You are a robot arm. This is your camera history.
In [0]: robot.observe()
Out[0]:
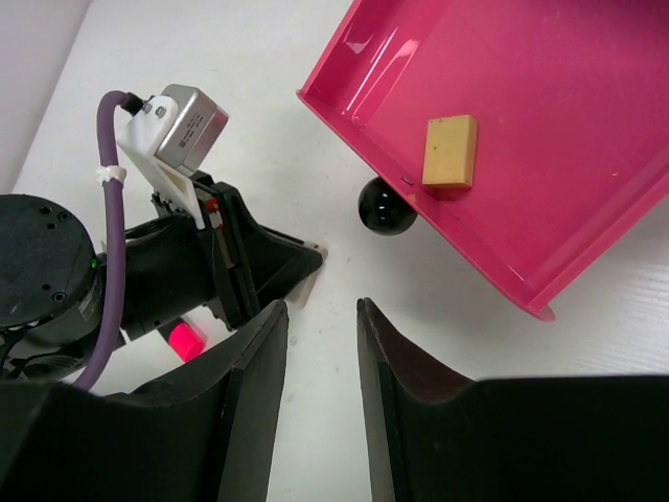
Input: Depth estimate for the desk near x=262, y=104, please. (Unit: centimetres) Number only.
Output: 43.7
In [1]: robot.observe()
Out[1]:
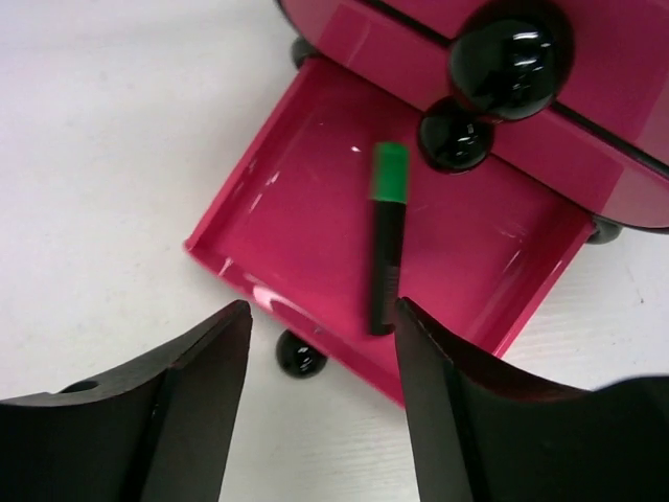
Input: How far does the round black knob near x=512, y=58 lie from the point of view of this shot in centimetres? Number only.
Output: 9.6
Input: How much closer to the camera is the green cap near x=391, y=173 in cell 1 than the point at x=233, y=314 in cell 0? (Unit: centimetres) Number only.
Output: 5.0
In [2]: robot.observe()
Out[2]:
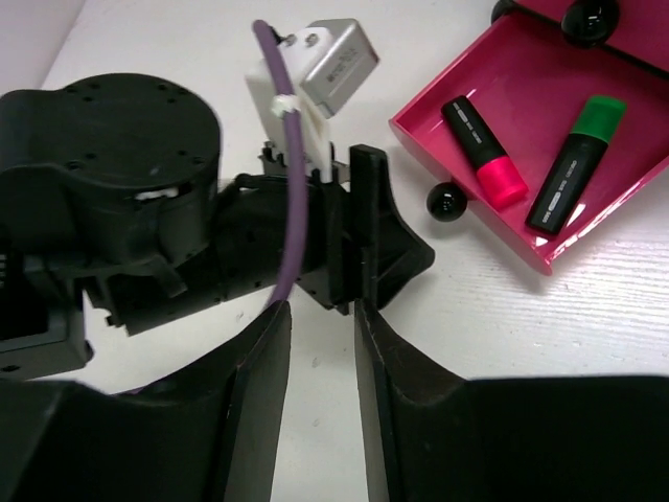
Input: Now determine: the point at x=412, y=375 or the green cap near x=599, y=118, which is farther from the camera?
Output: green cap near x=599, y=118
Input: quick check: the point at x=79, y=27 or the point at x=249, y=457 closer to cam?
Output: point at x=249, y=457
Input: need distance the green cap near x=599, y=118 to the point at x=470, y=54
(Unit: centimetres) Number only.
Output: 11.0
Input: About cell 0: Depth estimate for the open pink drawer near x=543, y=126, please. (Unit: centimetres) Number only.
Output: 17.8
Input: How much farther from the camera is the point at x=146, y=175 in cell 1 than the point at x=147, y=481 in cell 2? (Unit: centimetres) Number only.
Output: 21.5
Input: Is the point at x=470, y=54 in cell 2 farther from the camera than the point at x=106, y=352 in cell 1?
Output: Yes.
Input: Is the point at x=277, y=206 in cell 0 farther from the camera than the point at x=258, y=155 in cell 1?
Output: Yes.
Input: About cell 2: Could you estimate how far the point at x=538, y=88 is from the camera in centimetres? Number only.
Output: 32.8
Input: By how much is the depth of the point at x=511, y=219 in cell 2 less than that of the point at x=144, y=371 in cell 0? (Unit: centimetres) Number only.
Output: 11.6
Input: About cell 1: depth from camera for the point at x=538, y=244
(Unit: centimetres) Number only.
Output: 23.2
